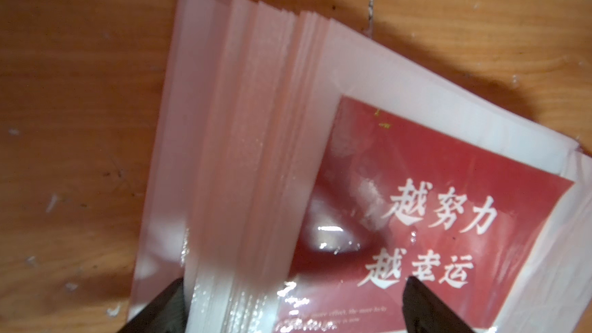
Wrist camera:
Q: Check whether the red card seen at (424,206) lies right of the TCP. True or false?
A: True
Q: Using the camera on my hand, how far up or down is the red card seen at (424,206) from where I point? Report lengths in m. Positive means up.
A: +0.022
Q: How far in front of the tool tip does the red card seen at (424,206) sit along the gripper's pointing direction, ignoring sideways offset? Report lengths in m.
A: 0.025
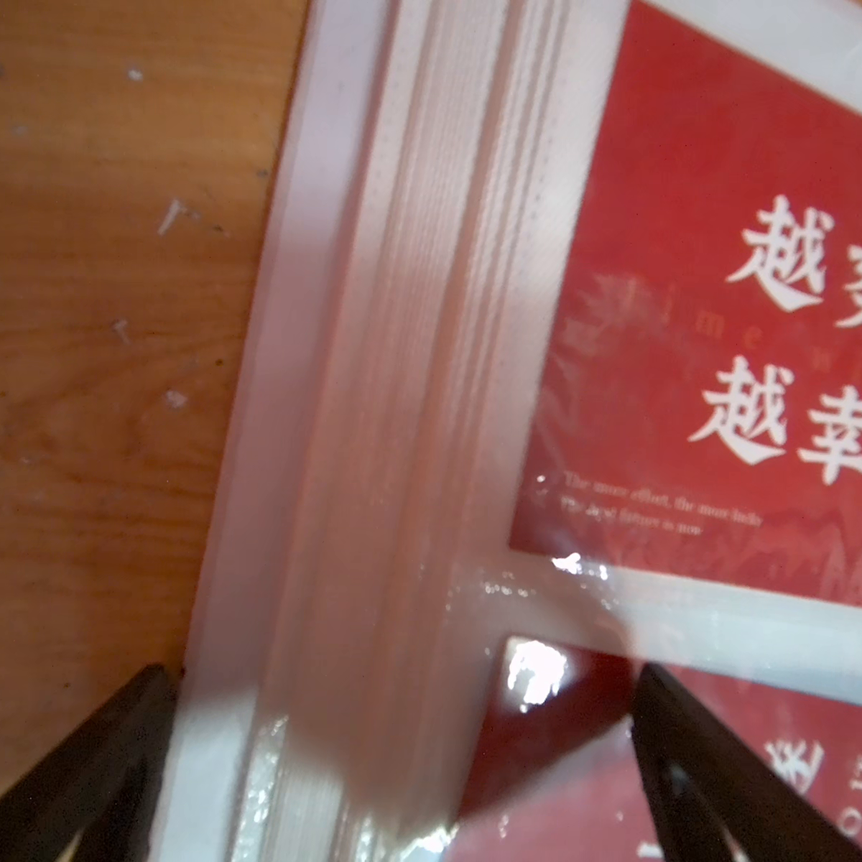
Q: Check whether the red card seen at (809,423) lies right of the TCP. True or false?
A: True
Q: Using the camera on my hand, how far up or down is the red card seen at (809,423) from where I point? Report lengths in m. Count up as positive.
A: +0.042
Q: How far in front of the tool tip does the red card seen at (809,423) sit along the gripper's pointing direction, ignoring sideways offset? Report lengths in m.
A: 0.027
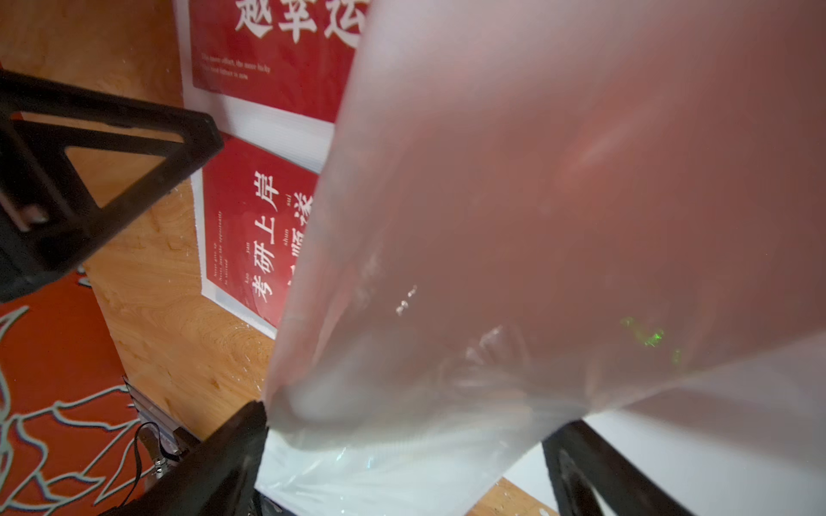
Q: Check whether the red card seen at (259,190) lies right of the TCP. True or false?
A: False
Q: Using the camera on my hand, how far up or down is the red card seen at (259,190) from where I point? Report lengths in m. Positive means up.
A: +0.043
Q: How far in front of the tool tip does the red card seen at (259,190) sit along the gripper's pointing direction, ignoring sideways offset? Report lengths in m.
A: 0.101
